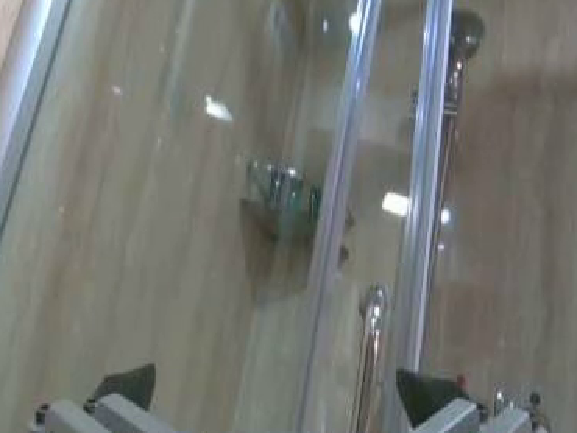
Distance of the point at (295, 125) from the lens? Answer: Approximately 138.3 centimeters
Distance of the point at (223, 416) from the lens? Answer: Approximately 115.2 centimeters
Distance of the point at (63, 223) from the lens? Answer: Approximately 60.5 centimeters
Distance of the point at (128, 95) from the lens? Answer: Approximately 71.2 centimeters
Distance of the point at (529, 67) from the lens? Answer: Approximately 126.8 centimeters
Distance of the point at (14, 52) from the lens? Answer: Approximately 55.6 centimeters
